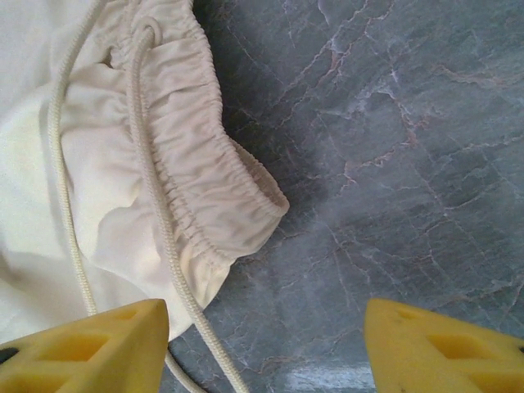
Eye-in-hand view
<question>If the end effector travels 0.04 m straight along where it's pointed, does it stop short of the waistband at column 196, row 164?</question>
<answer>Yes</answer>
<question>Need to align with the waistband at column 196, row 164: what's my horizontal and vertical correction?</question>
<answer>Move 0.029 m left and 0.025 m up to align with the waistband at column 196, row 164.</answer>
